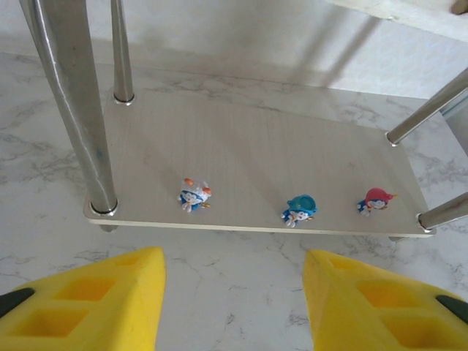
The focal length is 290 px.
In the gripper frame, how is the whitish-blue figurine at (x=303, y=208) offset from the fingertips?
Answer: Right by 7.8 centimeters, down by 12.9 centimeters, forward by 20.9 centimeters.
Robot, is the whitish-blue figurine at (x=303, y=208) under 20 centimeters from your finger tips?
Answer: No.
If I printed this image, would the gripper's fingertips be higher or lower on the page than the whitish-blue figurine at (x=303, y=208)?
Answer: Lower.
